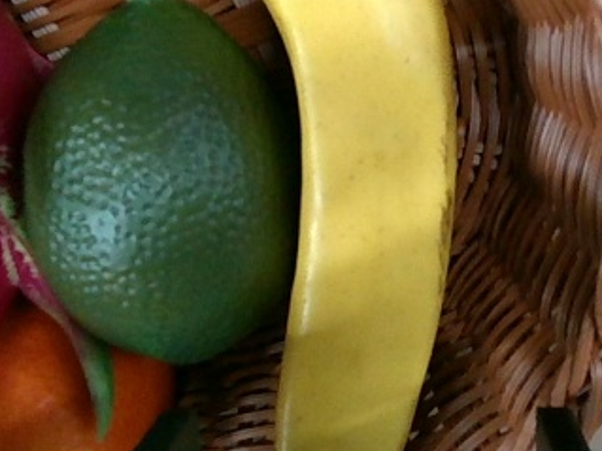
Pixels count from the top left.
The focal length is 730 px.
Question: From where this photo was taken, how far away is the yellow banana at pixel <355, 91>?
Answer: 151 mm

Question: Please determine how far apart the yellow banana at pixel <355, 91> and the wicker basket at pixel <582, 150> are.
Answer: 49 mm

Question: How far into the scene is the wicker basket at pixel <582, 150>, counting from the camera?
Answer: 146 mm

